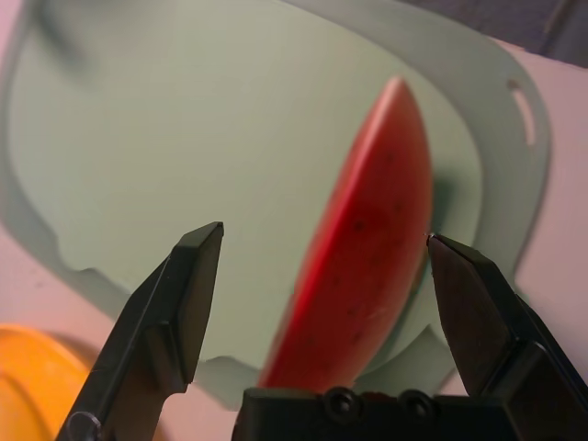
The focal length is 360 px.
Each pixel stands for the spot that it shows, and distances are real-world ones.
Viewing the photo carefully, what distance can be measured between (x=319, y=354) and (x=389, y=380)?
6.4cm

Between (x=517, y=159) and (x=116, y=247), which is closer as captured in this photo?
(x=517, y=159)

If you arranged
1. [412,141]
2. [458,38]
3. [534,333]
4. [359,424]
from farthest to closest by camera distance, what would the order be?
[458,38], [412,141], [534,333], [359,424]

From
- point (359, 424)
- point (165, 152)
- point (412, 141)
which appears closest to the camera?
point (359, 424)

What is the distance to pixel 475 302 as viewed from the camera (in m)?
0.09

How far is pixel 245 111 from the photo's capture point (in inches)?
7.96

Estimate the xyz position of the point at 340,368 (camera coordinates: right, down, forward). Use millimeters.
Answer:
(18, 56, 138)

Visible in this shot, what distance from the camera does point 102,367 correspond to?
6.9 centimetres

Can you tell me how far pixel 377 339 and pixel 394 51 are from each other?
134mm

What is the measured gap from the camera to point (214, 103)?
8.28 inches

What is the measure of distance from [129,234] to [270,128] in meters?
0.12

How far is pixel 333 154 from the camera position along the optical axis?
0.18 meters

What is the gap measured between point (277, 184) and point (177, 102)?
8.7 centimetres

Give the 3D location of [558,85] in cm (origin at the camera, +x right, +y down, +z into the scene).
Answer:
(11.1, -5.8, 15.1)

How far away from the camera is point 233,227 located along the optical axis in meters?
0.20

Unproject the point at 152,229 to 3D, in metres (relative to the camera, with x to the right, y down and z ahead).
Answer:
(-0.090, 0.004, 0.227)

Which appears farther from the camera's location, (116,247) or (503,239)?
(116,247)

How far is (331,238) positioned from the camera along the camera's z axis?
0.12 meters

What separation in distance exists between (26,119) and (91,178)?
89mm

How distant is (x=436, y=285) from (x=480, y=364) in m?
0.03

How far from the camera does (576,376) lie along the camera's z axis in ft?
0.23

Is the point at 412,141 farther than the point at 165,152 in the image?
No

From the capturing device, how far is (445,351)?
0.530 ft
